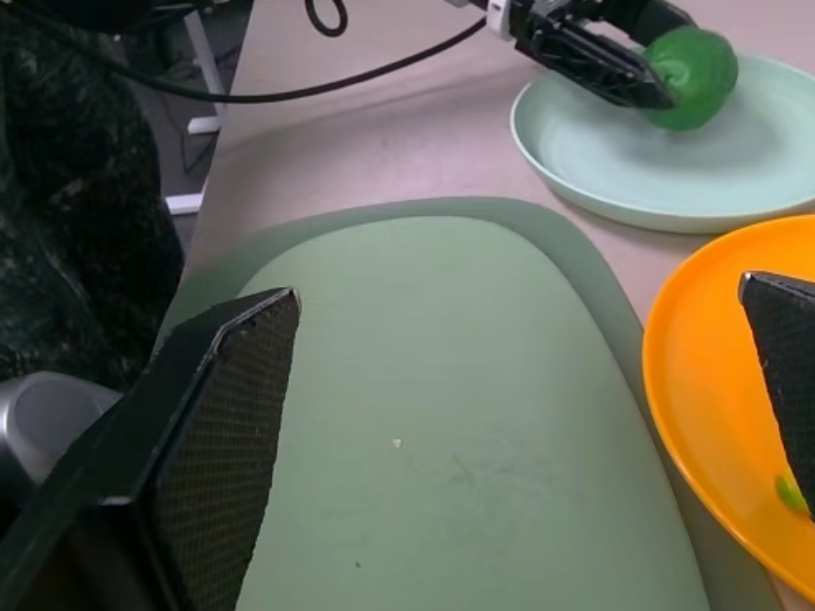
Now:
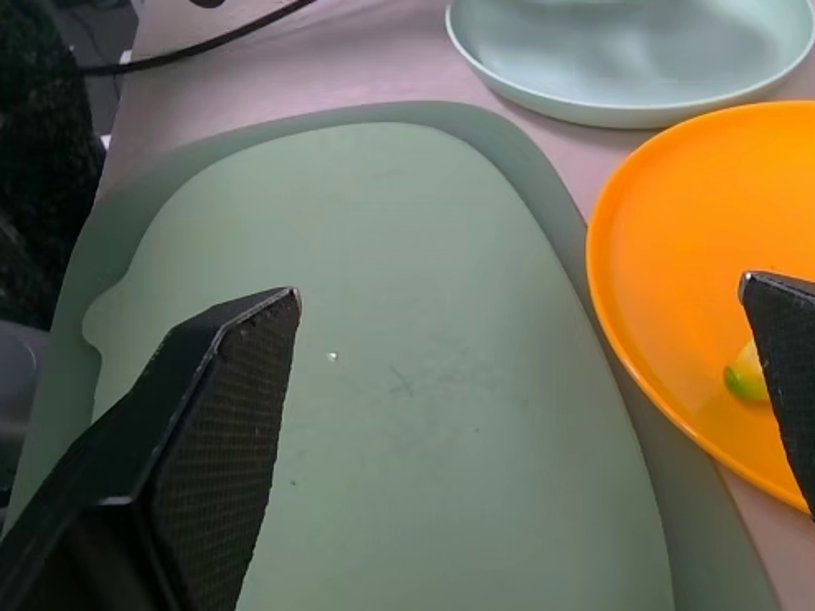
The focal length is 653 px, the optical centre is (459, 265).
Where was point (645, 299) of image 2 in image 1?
[700, 404]
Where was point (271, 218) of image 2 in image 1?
[341, 301]
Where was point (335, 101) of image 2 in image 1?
[403, 191]
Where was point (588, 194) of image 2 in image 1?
[643, 295]
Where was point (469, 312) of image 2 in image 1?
[527, 406]
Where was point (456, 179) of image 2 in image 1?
[516, 273]
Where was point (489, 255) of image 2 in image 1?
[547, 350]
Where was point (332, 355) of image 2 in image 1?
[397, 441]
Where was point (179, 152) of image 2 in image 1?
[260, 234]
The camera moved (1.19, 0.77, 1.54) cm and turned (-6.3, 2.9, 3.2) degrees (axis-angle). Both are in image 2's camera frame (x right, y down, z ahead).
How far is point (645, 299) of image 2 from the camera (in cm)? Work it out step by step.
Match in image 1: (700, 404)
Lens distortion: small
With the camera's turn undone = (700, 404) rotated by (6.3, -2.9, -3.2) degrees = (665, 316)
Shift in x = 665 - 645 = 20 px
Pixels from centre = 665 - 459 = 206 px
Depth = (focal length * move right - pixels from centre * move ahead) / shift = (653 * 1.19 - 206 * 1.54) / 20 = (777.07 - 317.24) / 20 = 459.83 / 20 = 23.0 cm
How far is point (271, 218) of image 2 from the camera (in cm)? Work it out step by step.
Match in image 1: (341, 301)
Lens distortion: small
With the camera's turn undone = (341, 301) rotated by (6.3, -2.9, -3.2) degrees = (307, 237)
Shift in x = 307 - 271 = 36 px
Pixels from centre = 307 - 459 = -152 px
Depth = (focal length * move right - pixels from centre * move ahead) / shift = (653 * 1.19 - (-152) * 1.54) / 36 = (777.07 - (-234.08)) / 36 = 1011.15 / 36 = 28.1 cm
